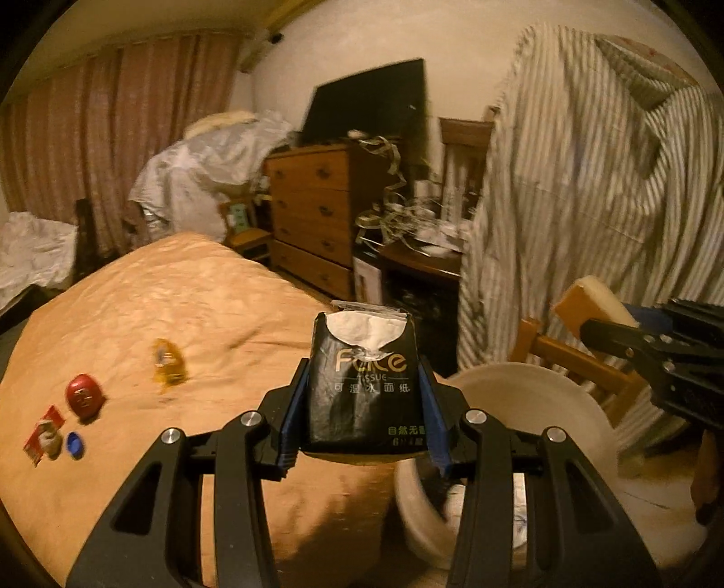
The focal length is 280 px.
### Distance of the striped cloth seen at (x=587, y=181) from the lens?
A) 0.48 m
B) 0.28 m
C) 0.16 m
A

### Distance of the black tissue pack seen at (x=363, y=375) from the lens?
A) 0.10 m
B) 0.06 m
A

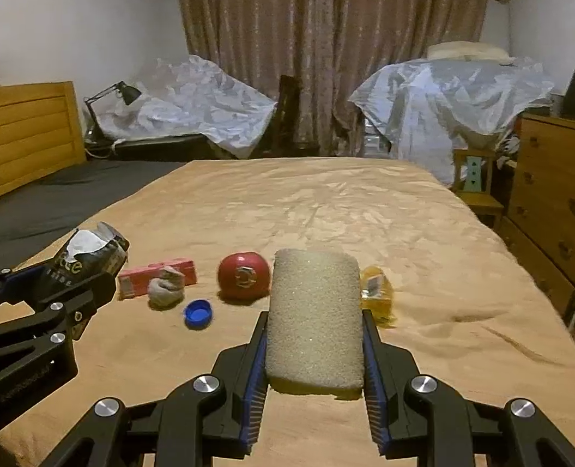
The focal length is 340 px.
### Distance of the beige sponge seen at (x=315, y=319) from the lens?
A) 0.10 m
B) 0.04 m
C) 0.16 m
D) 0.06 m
A

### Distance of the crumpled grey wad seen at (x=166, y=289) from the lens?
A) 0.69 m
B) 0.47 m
B

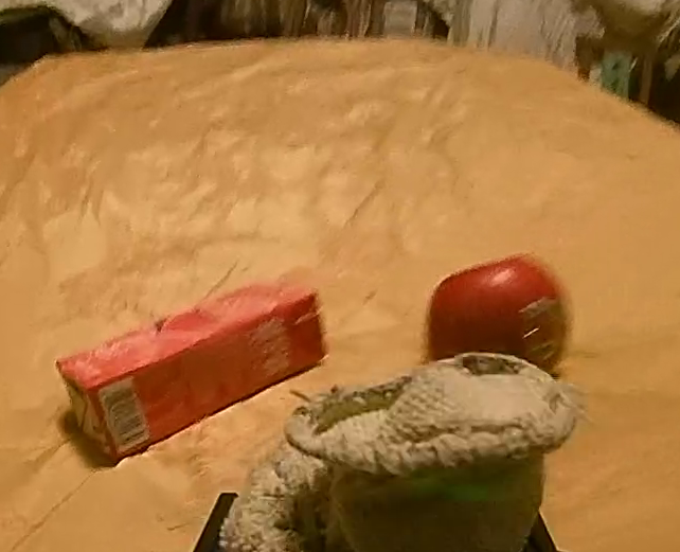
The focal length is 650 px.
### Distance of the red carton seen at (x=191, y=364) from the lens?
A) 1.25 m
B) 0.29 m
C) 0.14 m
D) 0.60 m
B

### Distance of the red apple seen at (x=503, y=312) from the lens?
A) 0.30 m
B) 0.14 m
A

